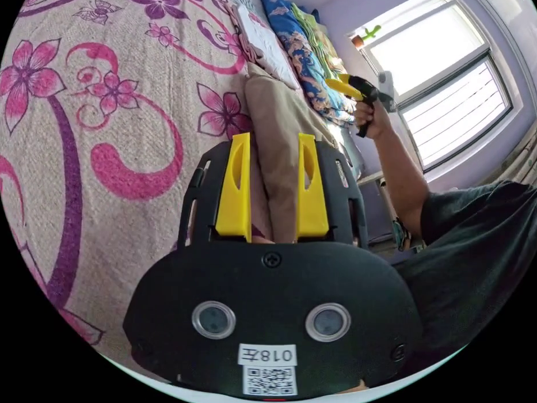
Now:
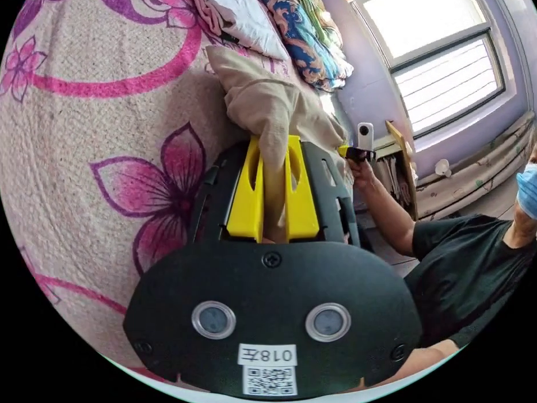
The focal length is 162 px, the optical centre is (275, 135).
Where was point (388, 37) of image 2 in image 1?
[394, 77]
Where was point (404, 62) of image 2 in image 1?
[410, 98]
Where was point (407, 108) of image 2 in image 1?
[417, 144]
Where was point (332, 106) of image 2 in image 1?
[342, 138]
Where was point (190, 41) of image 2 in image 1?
[239, 62]
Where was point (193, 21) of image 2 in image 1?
[240, 53]
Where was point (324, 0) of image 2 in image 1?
[337, 49]
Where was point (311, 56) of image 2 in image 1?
[318, 89]
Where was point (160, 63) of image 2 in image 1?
[226, 66]
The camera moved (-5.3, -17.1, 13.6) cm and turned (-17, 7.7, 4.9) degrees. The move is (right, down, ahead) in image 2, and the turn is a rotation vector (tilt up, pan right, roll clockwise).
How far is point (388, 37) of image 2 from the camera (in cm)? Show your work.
Match in image 1: (394, 77)
Lens distortion: too large to triangulate
Depth by eye ≈ 100.8 cm
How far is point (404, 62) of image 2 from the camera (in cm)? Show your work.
Match in image 1: (410, 98)
Lens distortion: too large to triangulate
Depth by eye ≈ 102.9 cm
